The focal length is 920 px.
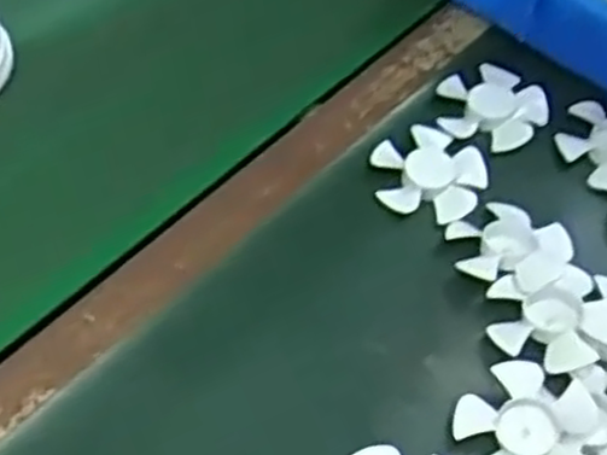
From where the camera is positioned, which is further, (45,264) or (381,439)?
(45,264)

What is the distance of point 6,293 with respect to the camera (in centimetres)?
65.5

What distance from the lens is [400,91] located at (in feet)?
2.12

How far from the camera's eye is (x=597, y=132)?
62.8 cm

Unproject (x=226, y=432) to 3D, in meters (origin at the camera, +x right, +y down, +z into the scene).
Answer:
(-0.040, 0.106, 0.469)

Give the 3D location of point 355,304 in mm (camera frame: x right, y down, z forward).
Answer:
(30, 44, 529)

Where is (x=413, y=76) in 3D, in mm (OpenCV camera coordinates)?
(76, -104, 653)

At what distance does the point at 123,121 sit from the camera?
65.6 cm

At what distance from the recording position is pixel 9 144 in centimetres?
65.0

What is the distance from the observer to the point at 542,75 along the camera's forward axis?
64.3cm

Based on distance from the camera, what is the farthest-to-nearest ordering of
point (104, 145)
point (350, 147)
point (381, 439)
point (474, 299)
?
point (104, 145) → point (350, 147) → point (474, 299) → point (381, 439)

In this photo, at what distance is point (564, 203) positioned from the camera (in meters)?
0.59

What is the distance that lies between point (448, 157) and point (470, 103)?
2.03 inches

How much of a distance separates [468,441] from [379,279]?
110 millimetres

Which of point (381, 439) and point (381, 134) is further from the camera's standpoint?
point (381, 134)

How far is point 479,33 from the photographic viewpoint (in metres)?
0.69

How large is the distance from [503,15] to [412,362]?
0.958ft

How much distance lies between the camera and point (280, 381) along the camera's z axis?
48.1 centimetres

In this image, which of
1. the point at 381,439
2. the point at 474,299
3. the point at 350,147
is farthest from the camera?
the point at 350,147

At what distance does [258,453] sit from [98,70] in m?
0.32

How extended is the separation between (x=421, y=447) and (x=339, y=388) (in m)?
0.05

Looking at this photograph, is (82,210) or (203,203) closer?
(203,203)

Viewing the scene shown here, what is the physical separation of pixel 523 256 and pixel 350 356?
12.4 cm
